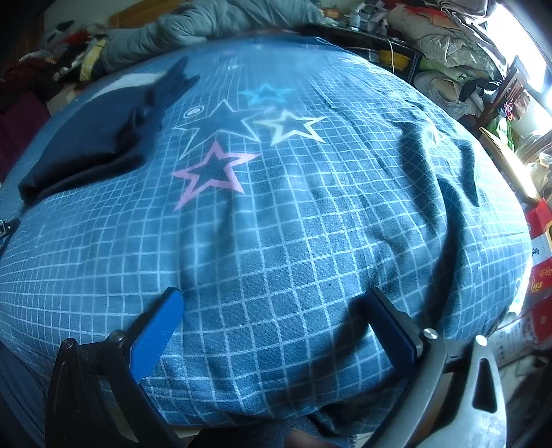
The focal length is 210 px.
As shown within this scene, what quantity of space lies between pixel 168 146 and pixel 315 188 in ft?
0.500

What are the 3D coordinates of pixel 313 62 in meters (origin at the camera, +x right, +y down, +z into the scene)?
(0.082, -0.372, 0.354)

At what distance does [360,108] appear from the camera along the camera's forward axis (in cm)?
21.8

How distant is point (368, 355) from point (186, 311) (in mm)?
101

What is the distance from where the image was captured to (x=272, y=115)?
203 millimetres

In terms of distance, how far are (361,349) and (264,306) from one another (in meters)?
0.058

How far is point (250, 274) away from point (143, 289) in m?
0.066

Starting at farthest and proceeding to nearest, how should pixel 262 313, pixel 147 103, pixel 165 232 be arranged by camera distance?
pixel 147 103 → pixel 165 232 → pixel 262 313

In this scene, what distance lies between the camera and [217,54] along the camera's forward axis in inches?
18.81

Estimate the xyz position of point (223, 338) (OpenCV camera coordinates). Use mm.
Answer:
(-26, 54, 95)

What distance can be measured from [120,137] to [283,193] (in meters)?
0.183

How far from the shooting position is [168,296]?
0.093 meters

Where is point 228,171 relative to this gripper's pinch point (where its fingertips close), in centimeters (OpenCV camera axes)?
(-3.6, -8.0, 2.1)

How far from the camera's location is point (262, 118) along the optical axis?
199 mm

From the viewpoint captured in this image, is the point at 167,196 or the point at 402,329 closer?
the point at 402,329

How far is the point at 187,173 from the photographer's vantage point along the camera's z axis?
0.511 feet

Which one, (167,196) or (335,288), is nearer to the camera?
(335,288)

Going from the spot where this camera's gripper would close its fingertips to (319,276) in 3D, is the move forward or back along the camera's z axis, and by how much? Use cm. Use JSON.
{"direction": "back", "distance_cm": 2.0}

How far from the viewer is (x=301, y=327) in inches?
3.83

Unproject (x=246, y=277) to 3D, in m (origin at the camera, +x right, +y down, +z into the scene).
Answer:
(-0.015, 0.025, 0.108)

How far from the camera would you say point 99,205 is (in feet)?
0.455

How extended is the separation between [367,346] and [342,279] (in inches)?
1.61

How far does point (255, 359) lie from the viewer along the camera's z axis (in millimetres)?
91

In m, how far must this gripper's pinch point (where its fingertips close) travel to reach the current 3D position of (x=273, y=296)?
0.026

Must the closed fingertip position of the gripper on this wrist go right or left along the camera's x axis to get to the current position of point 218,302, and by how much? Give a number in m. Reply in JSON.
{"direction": "left", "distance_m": 0.031}

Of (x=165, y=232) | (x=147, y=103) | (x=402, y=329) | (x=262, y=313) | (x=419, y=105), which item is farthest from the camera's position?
(x=419, y=105)

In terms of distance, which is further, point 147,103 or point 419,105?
point 419,105
